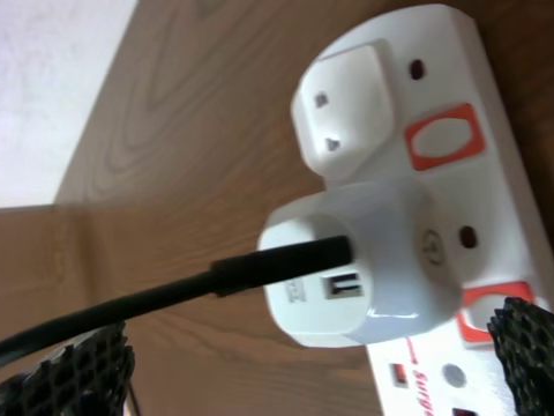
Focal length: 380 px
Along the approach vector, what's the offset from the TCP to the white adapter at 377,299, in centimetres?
0.6 centimetres.
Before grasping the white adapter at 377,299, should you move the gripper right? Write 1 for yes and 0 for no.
1
